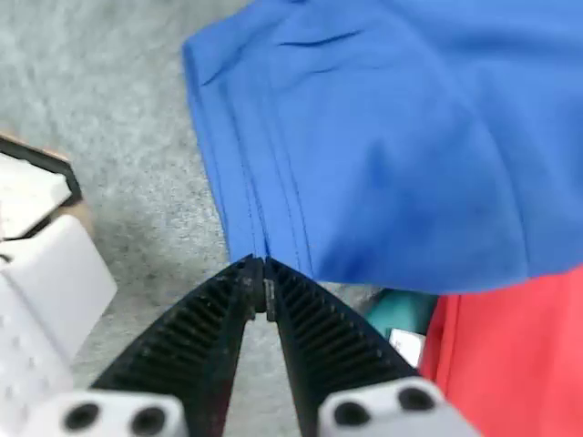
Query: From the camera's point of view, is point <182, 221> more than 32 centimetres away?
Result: No.
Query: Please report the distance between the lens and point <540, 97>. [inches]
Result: 6.3 inches.
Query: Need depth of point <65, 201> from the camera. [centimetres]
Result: 18.9 centimetres.
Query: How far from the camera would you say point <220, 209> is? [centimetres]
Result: 19.1 centimetres.
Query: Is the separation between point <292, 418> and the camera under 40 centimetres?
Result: Yes.
